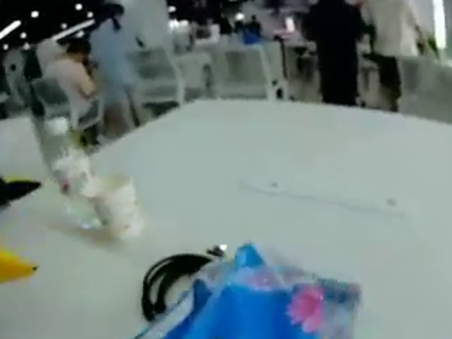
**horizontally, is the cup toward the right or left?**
Left

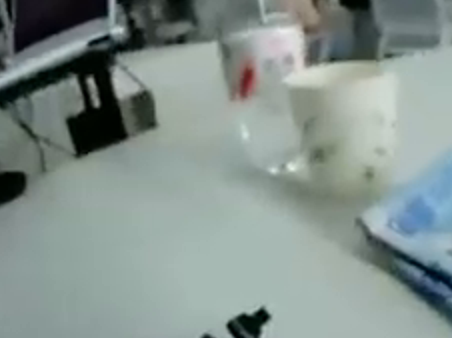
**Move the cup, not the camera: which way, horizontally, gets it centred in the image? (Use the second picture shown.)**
Left

